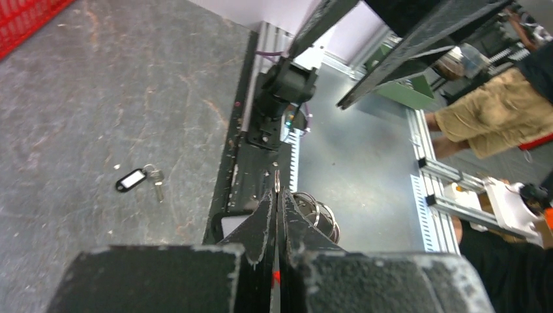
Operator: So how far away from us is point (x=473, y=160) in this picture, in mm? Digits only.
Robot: 2668
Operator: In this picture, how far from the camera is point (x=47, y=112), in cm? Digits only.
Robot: 41.2
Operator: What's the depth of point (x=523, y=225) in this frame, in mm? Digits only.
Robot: 795
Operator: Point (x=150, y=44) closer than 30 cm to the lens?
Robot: No
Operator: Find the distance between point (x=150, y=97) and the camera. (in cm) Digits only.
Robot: 50.2
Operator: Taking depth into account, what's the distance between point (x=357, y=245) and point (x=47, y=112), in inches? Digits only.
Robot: 22.4
